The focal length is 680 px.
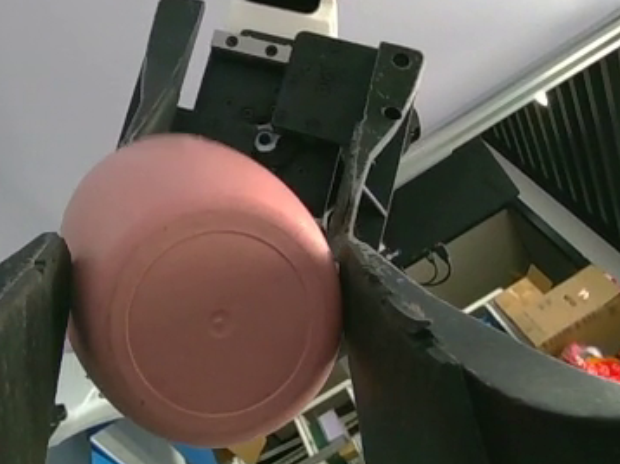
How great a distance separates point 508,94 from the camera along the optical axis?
0.908 m

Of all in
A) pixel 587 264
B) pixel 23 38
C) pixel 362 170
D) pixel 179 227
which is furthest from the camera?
pixel 587 264

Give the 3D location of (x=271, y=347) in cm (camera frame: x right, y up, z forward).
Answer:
(-0.8, -2.2, 13.6)

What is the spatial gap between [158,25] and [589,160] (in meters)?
4.204

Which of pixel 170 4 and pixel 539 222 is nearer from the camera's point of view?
pixel 170 4

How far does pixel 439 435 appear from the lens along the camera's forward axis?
0.094 m

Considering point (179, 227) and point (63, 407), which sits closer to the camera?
point (179, 227)

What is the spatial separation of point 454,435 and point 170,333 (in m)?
0.061

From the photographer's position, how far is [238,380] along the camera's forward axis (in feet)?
0.444

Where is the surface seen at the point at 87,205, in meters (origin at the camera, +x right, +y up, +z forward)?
(-0.048, 0.006, 0.140)

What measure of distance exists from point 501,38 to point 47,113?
0.567 meters

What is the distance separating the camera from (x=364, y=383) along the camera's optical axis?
134 mm

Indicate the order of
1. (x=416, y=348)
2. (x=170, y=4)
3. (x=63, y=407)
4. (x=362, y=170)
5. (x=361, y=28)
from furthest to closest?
(x=361, y=28), (x=63, y=407), (x=170, y=4), (x=362, y=170), (x=416, y=348)

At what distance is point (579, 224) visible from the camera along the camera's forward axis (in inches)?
178.97

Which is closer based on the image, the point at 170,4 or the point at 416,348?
the point at 416,348

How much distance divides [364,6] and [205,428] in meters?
0.710

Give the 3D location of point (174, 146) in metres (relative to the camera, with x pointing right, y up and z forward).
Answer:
(-0.030, 0.019, 0.146)

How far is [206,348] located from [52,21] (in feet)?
2.062

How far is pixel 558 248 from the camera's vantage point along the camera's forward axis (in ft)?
14.826

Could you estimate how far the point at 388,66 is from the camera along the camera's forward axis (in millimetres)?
301

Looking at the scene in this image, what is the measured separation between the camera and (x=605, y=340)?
4226mm

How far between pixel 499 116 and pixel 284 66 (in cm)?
65.2

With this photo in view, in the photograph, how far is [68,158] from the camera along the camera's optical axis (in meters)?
0.758
